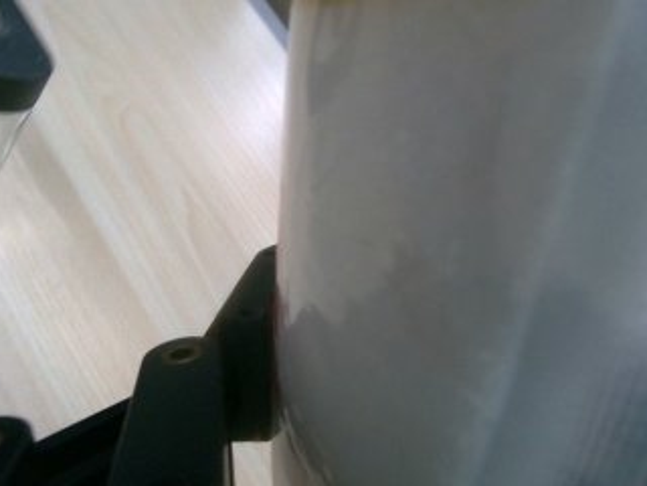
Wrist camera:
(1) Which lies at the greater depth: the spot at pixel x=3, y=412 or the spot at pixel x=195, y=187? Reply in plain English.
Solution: My answer is the spot at pixel x=195, y=187.
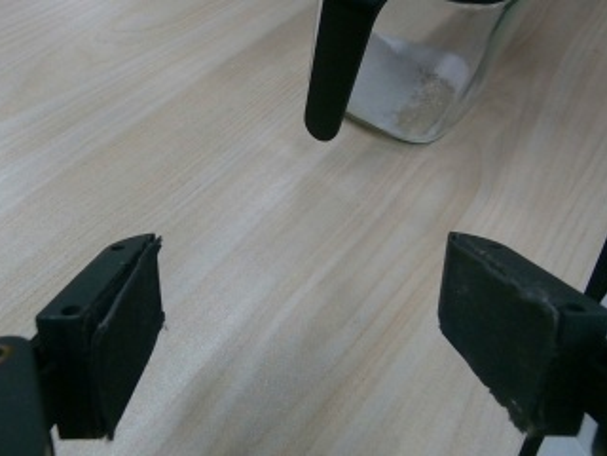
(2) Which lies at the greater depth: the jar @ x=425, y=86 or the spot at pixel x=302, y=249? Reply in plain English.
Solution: My answer is the jar @ x=425, y=86.
